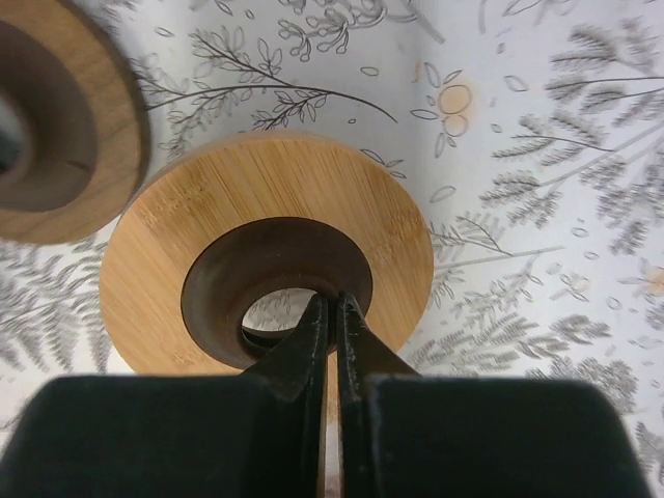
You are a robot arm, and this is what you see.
Prompt: the surface at (218, 300) further than 25 centimetres from cam
Response: Nope

Prompt: the surface at (122, 281) further than 8 centimetres from cam
Response: Yep

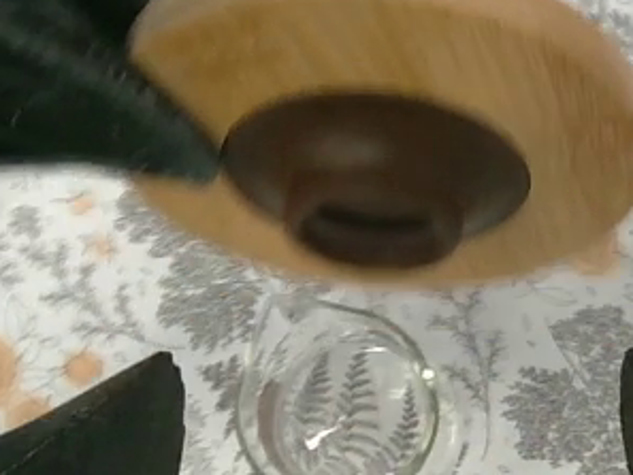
Prompt: the surface at (610, 333) further than 67 centimetres from cam
Response: Nope

Prompt: the surface at (416, 452) further than 70 centimetres from cam
Response: Nope

